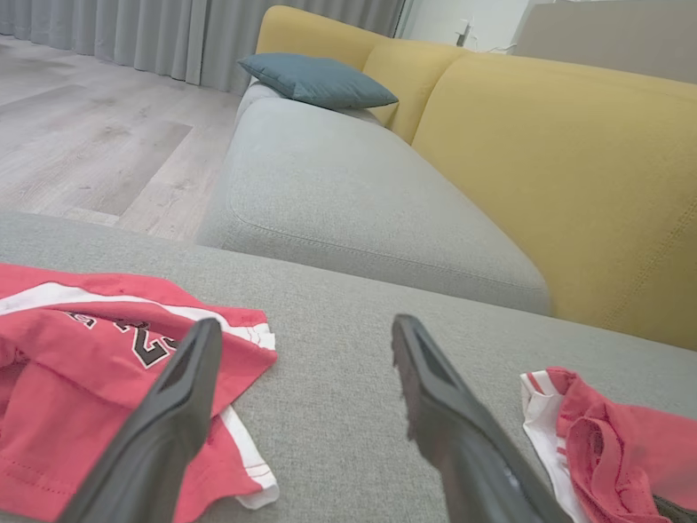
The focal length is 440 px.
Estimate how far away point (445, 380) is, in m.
0.083
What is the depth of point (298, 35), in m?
2.546
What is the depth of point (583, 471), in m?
0.237
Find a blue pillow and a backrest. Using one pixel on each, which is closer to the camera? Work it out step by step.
Blue pillow: pixel (317, 81), depth ~ 155.9 cm
Backrest: pixel (672, 190), depth ~ 58.0 cm
Comparison: 58.0 < 155.9
Answer: backrest
